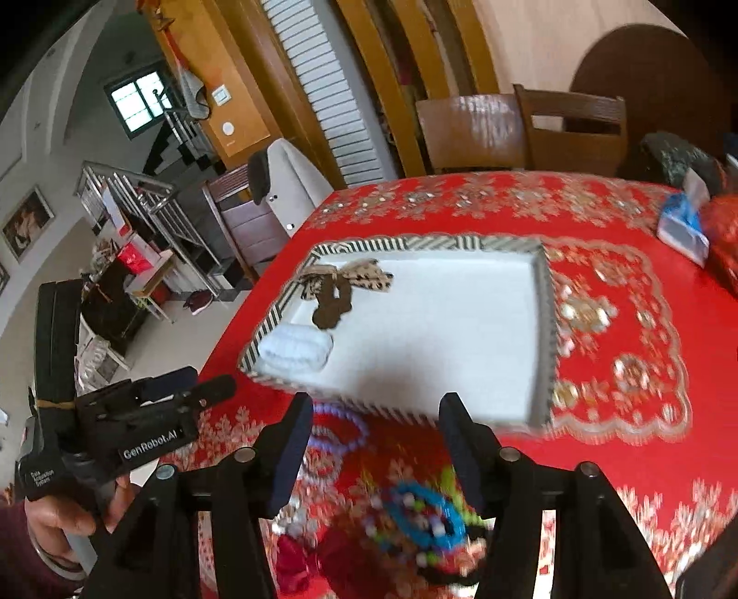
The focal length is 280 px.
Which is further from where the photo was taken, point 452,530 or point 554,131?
point 554,131

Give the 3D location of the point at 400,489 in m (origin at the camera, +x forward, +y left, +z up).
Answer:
(0.204, -0.023, -0.132)

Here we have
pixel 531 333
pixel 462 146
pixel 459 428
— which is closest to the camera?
pixel 459 428

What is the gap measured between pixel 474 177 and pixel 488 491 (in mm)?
595

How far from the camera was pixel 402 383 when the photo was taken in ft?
0.892

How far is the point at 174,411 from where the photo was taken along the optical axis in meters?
0.118

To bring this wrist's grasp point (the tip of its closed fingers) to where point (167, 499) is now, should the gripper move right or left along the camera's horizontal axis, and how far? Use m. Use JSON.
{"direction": "left", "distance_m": 0.056}

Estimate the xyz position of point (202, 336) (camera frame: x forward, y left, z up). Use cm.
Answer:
(184.7, 125.8, -6.9)

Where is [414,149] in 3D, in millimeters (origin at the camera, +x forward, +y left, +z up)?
(923, -162, 677)

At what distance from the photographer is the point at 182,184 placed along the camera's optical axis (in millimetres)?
2455

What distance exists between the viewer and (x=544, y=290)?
26.5 cm

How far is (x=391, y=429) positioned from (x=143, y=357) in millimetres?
2858

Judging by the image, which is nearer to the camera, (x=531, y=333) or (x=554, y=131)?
(x=531, y=333)

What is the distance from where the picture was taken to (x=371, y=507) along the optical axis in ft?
0.677

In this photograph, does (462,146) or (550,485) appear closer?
(550,485)

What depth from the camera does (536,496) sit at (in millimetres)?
53

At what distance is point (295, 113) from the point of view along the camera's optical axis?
85.9 centimetres

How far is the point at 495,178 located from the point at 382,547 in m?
0.617

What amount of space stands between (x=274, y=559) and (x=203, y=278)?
7.620ft

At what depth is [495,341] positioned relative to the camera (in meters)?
0.266

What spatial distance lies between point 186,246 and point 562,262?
8.198 ft

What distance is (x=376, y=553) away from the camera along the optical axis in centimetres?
17.8

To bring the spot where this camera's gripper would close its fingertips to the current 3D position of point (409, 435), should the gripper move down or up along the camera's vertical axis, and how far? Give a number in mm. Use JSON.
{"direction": "down", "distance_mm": 60}

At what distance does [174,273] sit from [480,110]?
2786 mm

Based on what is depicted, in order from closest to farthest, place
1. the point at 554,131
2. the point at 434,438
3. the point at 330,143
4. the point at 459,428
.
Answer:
the point at 459,428
the point at 434,438
the point at 554,131
the point at 330,143

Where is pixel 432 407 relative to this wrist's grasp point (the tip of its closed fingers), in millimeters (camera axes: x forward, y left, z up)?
(117, -54, -36)

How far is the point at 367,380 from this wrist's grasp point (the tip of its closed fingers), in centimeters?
15.9
